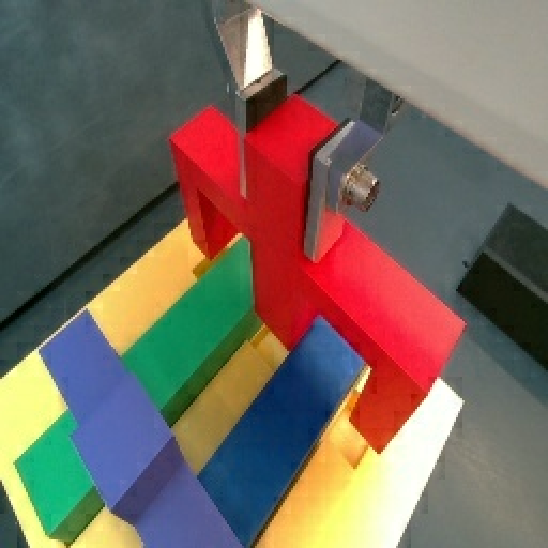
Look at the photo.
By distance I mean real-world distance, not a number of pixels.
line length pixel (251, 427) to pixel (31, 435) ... 14 cm.
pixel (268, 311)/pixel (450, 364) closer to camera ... Pixel (268, 311).
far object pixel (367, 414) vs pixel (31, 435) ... Pixel (31, 435).
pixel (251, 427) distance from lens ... 19 cm.
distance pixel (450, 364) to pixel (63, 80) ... 40 cm.
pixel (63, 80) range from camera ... 30 cm.
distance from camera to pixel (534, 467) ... 26 cm.
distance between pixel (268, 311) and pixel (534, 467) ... 24 cm.
